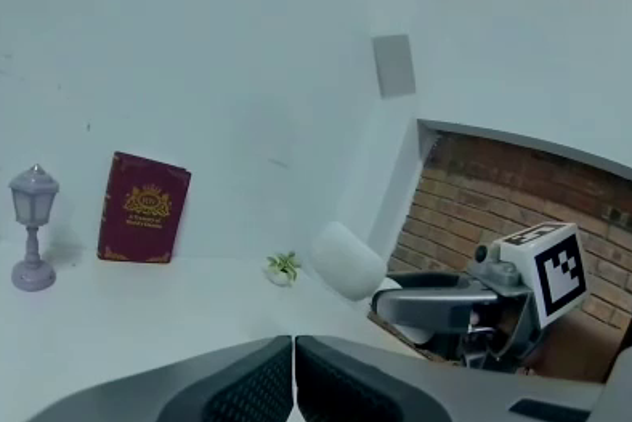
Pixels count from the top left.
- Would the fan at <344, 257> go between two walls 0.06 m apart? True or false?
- true
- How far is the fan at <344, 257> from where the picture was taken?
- 18.8 cm
